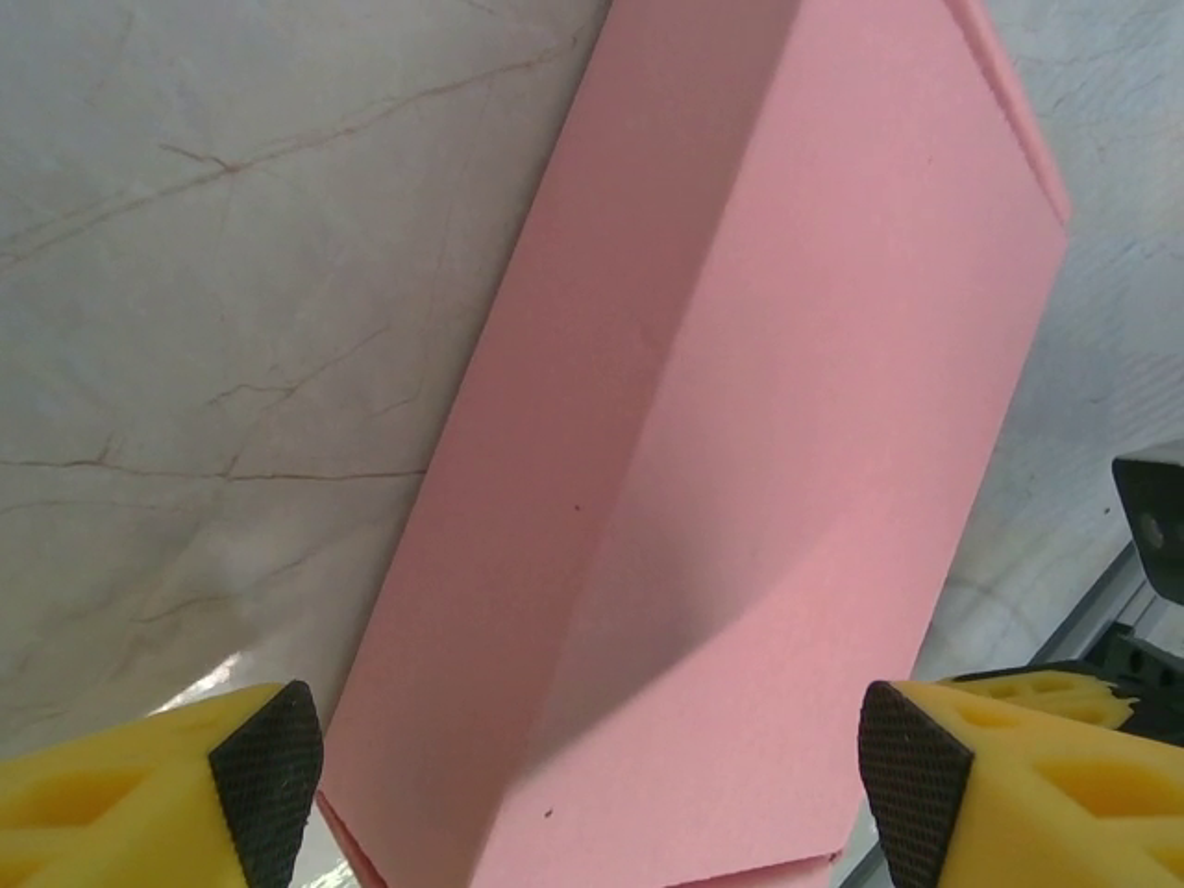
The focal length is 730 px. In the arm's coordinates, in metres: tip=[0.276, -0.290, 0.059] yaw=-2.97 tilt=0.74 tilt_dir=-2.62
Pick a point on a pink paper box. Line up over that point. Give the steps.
Pink paper box: at (713, 454)
Spot straight below the gripper: (587, 721)
Offset right in the image: about 0.019 m
Offset up in the image: about 0.033 m
Image right, in the arm's axes = (cos(yaw), sin(yaw)) = (cos(-2.97), sin(-2.97)) = (-0.985, -0.171)
Image up, in the arm's axes = (-sin(yaw), cos(yaw)) = (0.171, -0.985)
Move = offset right * image right + offset up * image up = 0.019 * (-0.985, -0.171) + 0.033 * (0.171, -0.985) = (-0.013, -0.036) m
Goal = tip + move = (0.276, -0.290) + (-0.013, -0.036) = (0.263, -0.326) m
Distance to move = sqrt((-0.013)^2 + (-0.036)^2) = 0.038 m
Already lined up (within 0.02 m)? 0.038 >= 0.02, so no
